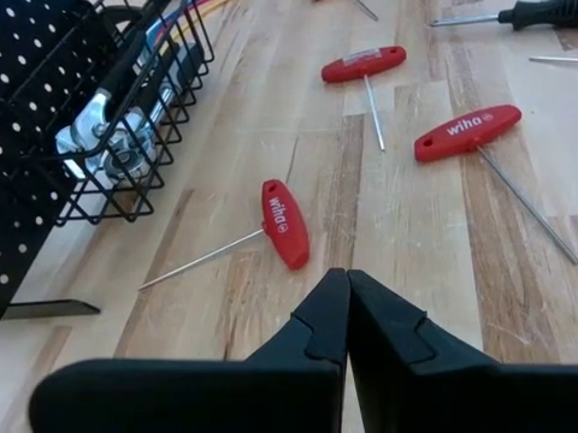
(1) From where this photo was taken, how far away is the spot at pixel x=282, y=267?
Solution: 255 mm
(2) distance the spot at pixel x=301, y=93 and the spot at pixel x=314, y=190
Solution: 128 mm
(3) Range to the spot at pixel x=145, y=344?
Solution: 251 mm
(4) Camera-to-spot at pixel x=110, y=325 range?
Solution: 270 mm
